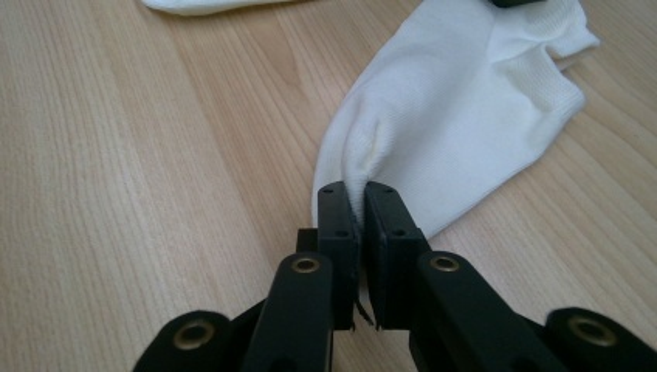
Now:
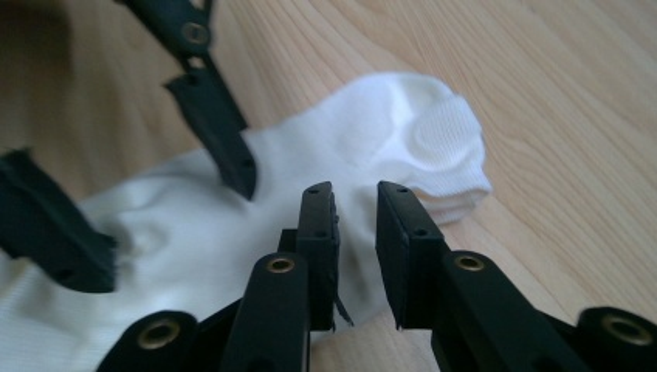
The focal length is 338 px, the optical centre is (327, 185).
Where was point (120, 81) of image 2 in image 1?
out of view
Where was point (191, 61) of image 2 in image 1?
moved
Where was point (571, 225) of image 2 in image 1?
out of view
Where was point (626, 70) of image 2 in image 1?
out of view
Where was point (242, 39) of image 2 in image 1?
out of view
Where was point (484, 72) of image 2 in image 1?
out of view
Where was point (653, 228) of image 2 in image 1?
out of view
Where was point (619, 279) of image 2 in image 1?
out of view
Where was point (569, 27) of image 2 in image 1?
out of view
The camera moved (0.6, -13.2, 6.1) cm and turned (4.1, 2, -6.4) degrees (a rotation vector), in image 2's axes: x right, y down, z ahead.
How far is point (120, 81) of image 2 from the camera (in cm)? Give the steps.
In image 1: out of view, so can't triangulate
Depth ≈ 14.3 cm
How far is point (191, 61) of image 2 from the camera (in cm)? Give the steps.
In image 1: it moved, so can't triangulate
Depth ≈ 9.2 cm
